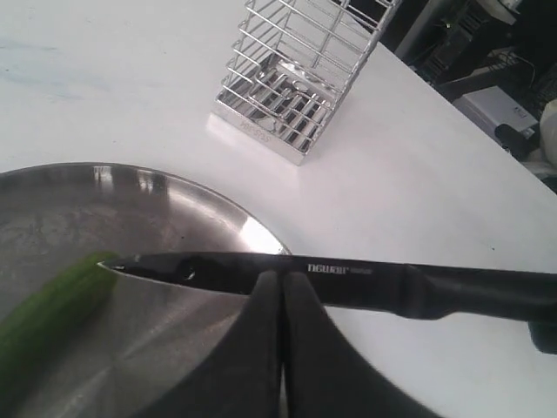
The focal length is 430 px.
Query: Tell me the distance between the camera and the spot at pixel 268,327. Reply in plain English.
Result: Looking through the camera, the spot at pixel 268,327 is about 8.6cm away.
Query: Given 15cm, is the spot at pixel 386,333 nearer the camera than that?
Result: no
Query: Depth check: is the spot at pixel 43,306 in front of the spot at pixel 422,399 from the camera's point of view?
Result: yes
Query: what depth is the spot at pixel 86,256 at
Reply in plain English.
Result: In this image, the depth of the spot at pixel 86,256 is roughly 25.4cm.
